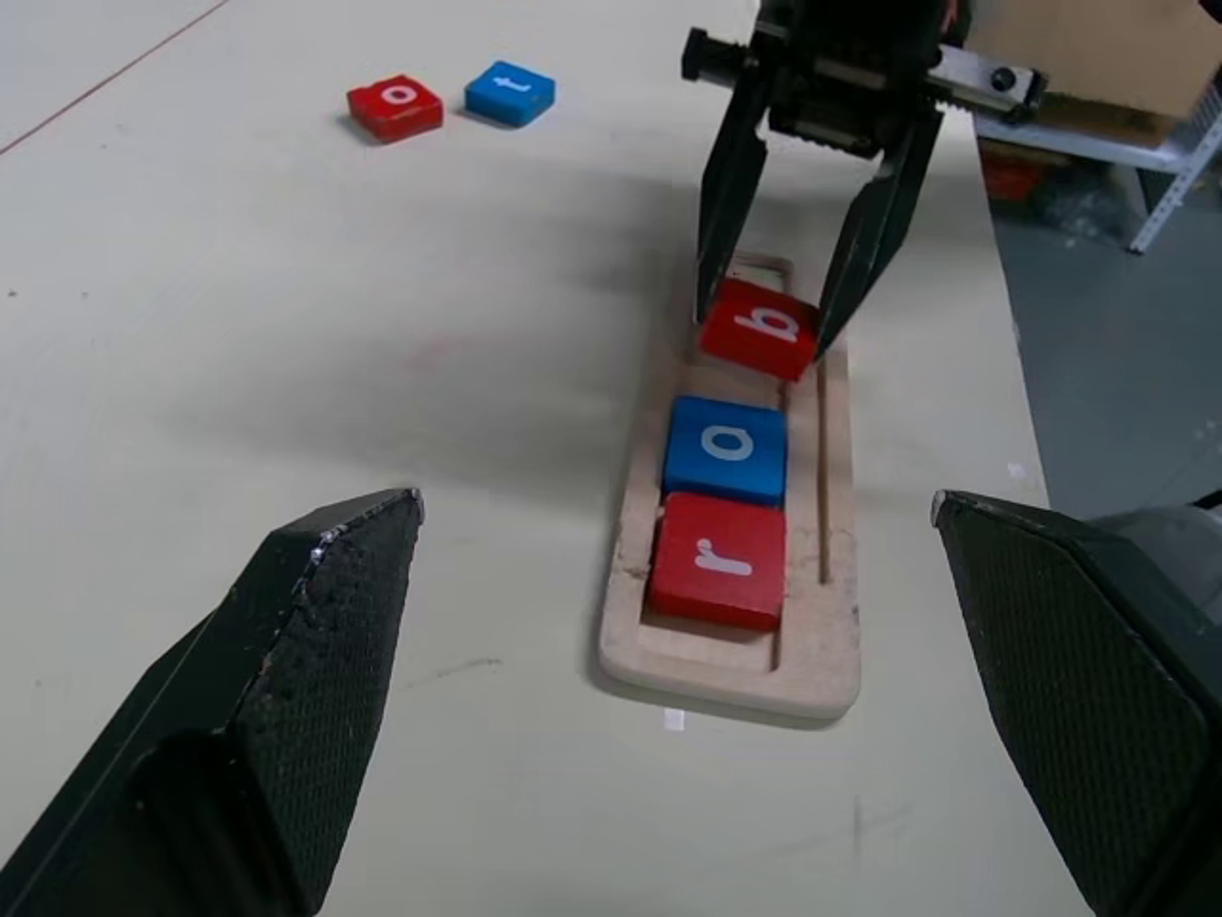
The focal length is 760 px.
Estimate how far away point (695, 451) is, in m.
0.206
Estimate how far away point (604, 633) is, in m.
0.178
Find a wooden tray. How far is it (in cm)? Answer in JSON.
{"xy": [799, 669], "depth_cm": 17.5}
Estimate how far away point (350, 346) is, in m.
0.236
